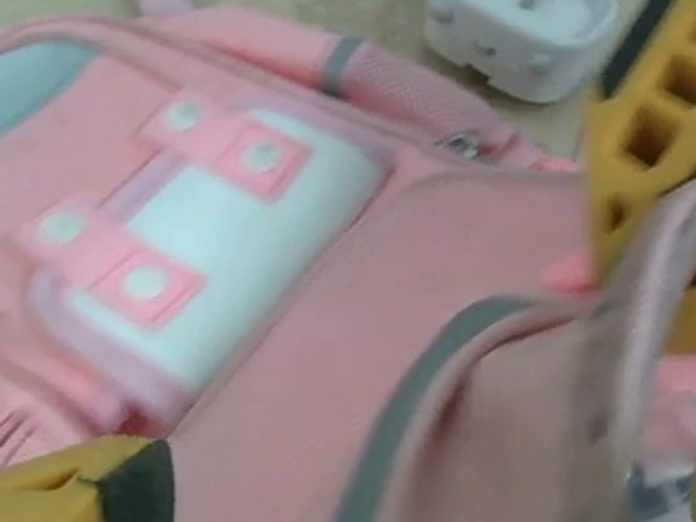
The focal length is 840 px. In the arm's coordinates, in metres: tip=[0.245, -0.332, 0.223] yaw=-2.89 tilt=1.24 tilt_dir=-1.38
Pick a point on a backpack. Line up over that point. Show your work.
Backpack: at (228, 233)
Going straight down, the gripper lands: below the image
Offset right in the image ≈ -0.043 m
Offset up in the image ≈ 0.136 m
Image right, in the arm's axes = (cos(yaw), sin(yaw)) = (cos(-2.89), sin(-2.89)) = (-0.969, -0.249)
Image up, in the arm's axes = (-sin(yaw), cos(yaw)) = (0.249, -0.969)
Move = offset right × image right + offset up × image up = -0.043 × (-0.969, -0.249) + 0.136 × (0.249, -0.969) = (0.076, -0.121) m
Target = tip + move = (0.245, -0.332) + (0.076, -0.121) = (0.321, -0.453) m
Length of the move = √(0.076² + (-0.121)²) = 0.143 m
Lined up before moving (within 0.02 m)? 0.143 ≥ 0.02, so no
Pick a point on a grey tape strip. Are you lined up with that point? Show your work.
Grey tape strip: at (331, 76)
Going straight down, the gripper lands: below the image
Offset right in the image ≈ -0.016 m
Offset up in the image ≈ 0.242 m
Image right, in the arm's axes = (cos(yaw), sin(yaw)) = (cos(-2.89), sin(-2.89)) = (-0.969, -0.249)
Image up, in the arm's axes = (-sin(yaw), cos(yaw)) = (0.249, -0.969)
Move = offset right × image right + offset up × image up = -0.016 × (-0.969, -0.249) + 0.242 × (0.249, -0.969) = (0.076, -0.231) m
Target = tip + move = (0.245, -0.332) + (0.076, -0.231) = (0.321, -0.563) m
Length of the move = √(0.076² + (-0.231)²) = 0.243 m
Lined up (within 0.02 m)? 0.243 ≥ 0.02, so no
